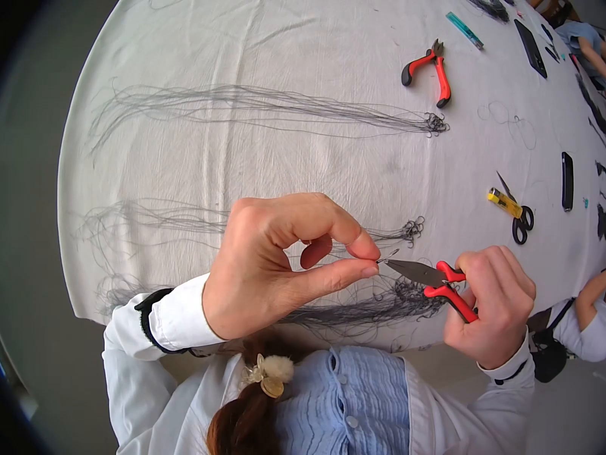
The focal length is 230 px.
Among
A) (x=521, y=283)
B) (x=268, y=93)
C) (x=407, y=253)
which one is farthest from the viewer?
(x=407, y=253)

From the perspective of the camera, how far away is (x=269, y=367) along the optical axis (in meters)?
0.173

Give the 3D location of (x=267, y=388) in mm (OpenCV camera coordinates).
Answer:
(-32, 127, 152)

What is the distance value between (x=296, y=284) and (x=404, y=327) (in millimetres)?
223

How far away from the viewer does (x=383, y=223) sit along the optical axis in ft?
0.817

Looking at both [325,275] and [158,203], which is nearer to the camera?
[325,275]

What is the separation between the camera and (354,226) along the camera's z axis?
12.5 cm

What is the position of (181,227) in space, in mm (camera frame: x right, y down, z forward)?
(-138, 0, 239)

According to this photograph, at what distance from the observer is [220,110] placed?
22.2cm

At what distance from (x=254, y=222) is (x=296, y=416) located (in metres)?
0.151

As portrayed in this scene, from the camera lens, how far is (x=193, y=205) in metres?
0.236

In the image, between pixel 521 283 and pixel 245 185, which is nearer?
pixel 521 283

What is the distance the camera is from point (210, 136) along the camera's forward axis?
0.742 feet

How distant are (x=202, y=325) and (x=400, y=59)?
344 millimetres

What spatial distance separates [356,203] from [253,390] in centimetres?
20.6

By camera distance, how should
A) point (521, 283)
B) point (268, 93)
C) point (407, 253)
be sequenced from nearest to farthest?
point (521, 283) < point (268, 93) < point (407, 253)

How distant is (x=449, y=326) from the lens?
141mm

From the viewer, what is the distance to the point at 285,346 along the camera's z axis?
0.871ft

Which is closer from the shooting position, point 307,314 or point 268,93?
point 268,93

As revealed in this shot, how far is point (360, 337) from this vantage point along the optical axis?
26.6cm

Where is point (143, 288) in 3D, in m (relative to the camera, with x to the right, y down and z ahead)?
(-0.208, 0.076, 0.241)

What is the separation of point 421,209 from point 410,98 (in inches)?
5.49

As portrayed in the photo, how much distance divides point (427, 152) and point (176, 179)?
292 millimetres
